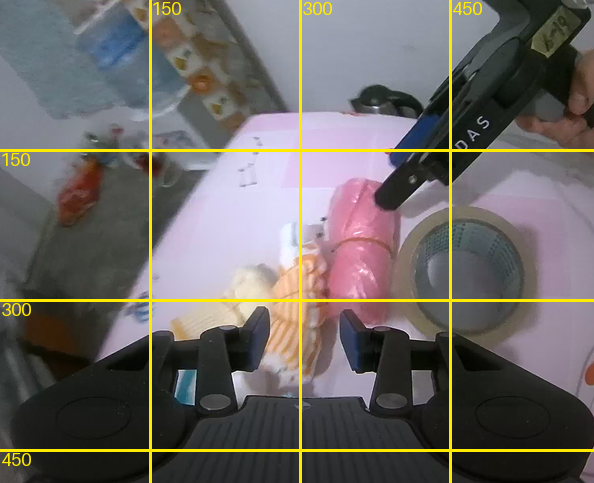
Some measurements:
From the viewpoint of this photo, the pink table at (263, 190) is 32.6 centimeters away.
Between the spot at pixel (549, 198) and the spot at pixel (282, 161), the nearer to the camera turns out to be the spot at pixel (549, 198).
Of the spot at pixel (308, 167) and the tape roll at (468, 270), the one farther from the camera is the spot at pixel (308, 167).
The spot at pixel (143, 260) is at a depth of 106.9 centimeters.
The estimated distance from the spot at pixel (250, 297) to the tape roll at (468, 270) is 17.9 centimeters.
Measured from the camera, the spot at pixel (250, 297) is 24.3 centimeters away.
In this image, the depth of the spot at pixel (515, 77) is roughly 8.3 centimeters.
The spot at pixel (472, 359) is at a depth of 7.5 centimeters.
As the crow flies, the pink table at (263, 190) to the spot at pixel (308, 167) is 5.5 centimeters.
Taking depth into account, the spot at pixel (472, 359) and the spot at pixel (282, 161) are 29.9 centimeters apart.
